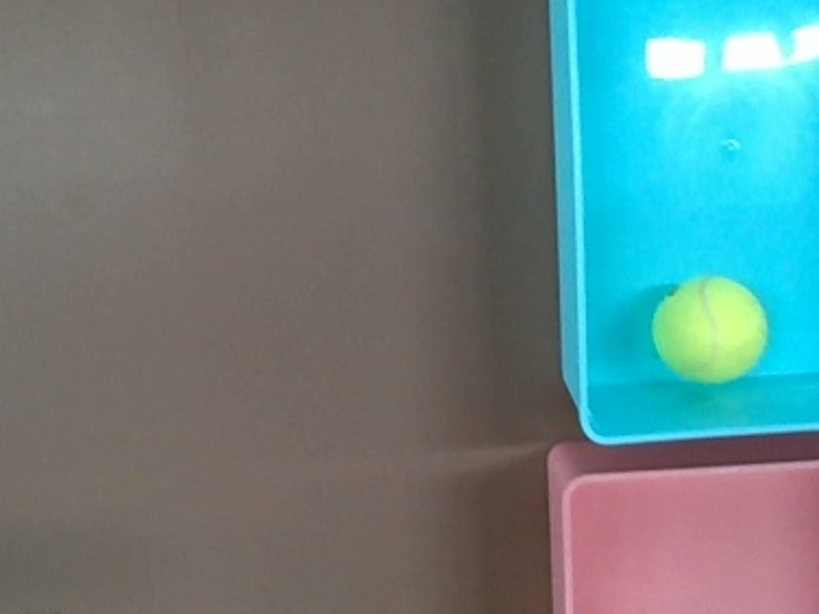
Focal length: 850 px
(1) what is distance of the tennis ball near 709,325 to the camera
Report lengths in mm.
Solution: 499 millimetres
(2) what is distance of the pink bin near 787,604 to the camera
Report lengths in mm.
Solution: 574 millimetres
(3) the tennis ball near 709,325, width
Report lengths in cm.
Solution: 6.4 centimetres
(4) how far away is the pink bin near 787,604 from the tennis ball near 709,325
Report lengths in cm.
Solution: 22.2 centimetres
